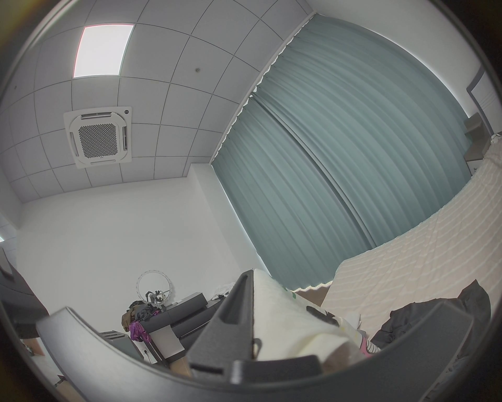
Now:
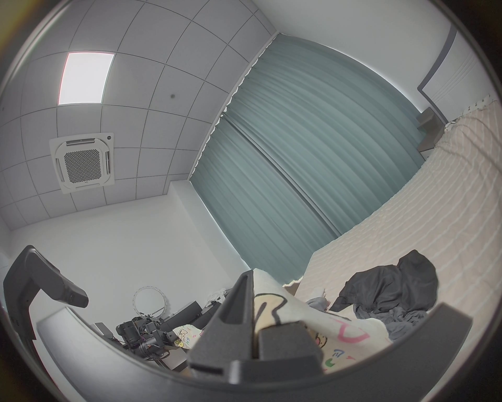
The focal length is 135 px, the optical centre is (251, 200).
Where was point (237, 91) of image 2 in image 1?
[269, 70]
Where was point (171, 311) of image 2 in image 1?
[175, 298]
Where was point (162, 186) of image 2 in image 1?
[181, 168]
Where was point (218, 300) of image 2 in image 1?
[226, 295]
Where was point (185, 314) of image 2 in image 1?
[189, 305]
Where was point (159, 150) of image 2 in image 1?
[181, 129]
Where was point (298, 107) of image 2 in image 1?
[340, 90]
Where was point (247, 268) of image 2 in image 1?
[259, 265]
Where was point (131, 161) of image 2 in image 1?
[150, 139]
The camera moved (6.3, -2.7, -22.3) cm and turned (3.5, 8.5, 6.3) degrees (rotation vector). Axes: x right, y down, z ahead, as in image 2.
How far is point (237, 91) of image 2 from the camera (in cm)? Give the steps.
In image 1: (269, 70)
Lens distortion: too large to triangulate
Depth ≈ 186.0 cm
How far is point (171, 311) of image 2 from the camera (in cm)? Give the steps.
In image 1: (175, 298)
Lens distortion: too large to triangulate
Depth ≈ 143.3 cm
